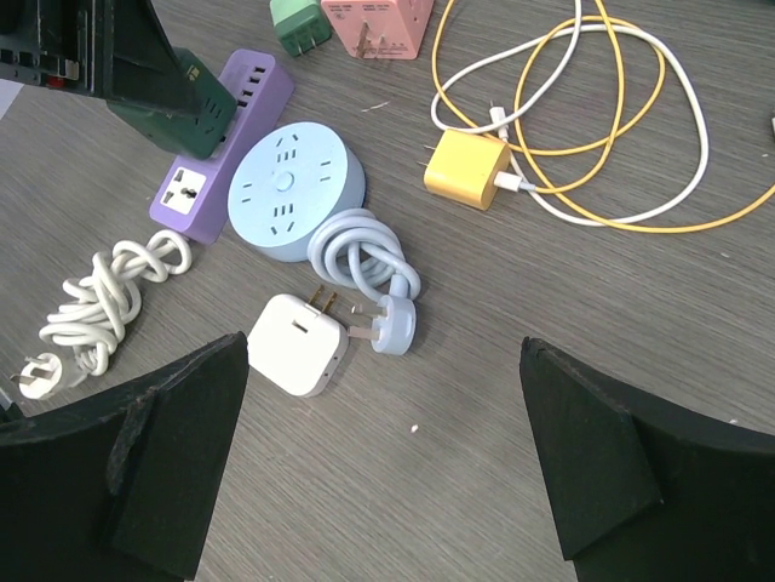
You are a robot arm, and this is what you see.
Which direction would be a mistaken instruction for sliding from the yellow plug over to the purple power strip in this image, left or right?
Answer: right
As seen from the camera, a string stretched from the gripper to the yellow plug would run in which direction, left or right?
Answer: right
Shifting the gripper to the camera's right: is that moving closer to the dark green adapter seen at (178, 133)?
Answer: no
If the gripper's shell got scuffed by the purple power strip, which side, right or left in the camera's view, would the scuff least likely be on?
Answer: right
If the camera had to face the dark green adapter squarely, which way would it rotate, left or right?
Answer: left
